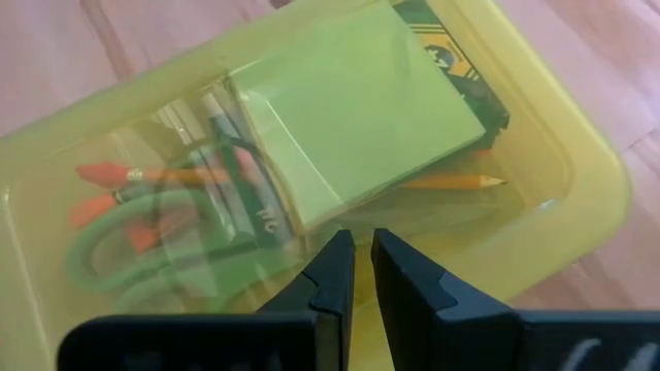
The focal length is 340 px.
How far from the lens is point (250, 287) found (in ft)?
0.486

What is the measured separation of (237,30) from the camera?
17.6cm

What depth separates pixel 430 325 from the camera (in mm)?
60

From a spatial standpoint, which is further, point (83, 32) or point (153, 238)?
point (83, 32)

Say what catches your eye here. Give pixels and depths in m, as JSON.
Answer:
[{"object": "thin pencil", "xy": [454, 183], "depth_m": 0.161}]

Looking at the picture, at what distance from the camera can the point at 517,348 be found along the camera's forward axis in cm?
3.6

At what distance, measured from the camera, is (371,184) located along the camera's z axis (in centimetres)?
14.2

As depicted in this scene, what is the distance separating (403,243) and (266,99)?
0.311ft

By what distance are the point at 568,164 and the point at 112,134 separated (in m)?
0.228

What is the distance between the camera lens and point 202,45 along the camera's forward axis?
17.6 centimetres

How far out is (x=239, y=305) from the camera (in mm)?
146

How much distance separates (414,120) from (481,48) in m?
0.063

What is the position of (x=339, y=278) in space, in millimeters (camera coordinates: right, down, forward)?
(1, 20, 71)

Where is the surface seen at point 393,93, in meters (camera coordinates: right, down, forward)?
(0.027, -0.044, 0.159)

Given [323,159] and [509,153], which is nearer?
[323,159]

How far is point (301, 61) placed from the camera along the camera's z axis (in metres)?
0.159

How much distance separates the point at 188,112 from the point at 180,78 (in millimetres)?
20

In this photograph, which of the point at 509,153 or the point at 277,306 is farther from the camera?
the point at 509,153
